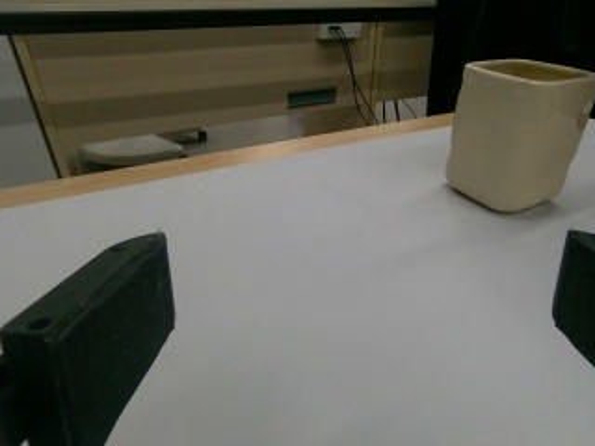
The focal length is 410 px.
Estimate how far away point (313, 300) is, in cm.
24.4
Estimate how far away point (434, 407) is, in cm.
18.3
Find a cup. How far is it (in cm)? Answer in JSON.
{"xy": [527, 97], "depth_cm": 28.2}
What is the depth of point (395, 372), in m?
0.200
